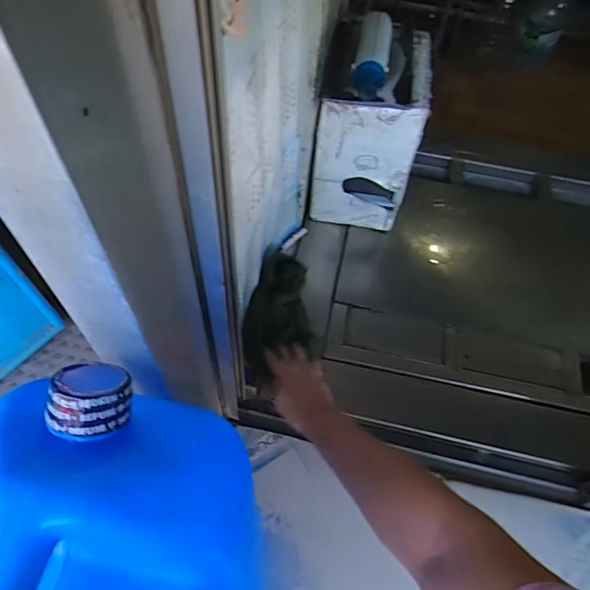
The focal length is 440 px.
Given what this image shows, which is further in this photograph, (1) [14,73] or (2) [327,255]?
(2) [327,255]

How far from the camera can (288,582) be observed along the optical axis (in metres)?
0.532

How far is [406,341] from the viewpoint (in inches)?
27.93

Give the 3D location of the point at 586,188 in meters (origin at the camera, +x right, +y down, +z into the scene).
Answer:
(0.602, -0.222, 0.933)

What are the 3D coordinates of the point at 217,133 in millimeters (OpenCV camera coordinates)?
(-48, -99, 269)

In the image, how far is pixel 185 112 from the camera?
0.223m

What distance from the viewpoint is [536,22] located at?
228.8 centimetres

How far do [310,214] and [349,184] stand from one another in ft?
0.332

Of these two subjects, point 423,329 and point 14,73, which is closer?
point 14,73

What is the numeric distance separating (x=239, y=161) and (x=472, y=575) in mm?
381

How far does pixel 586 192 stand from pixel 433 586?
894mm

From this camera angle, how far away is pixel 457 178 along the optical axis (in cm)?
95.2

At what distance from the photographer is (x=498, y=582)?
30.3 centimetres

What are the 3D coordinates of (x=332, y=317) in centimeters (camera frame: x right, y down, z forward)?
(6.0, 3.6, 72.6)

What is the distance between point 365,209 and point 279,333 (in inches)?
11.32

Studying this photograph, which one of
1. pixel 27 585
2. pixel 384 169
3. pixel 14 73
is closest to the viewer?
pixel 14 73

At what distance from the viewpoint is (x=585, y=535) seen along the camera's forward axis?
1.918ft

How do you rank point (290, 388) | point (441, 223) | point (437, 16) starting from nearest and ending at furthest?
point (290, 388) < point (441, 223) < point (437, 16)

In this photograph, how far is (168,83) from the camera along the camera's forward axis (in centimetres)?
21.2

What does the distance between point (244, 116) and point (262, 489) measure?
1.474ft

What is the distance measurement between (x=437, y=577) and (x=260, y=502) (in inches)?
11.12

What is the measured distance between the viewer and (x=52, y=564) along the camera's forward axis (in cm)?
21.9
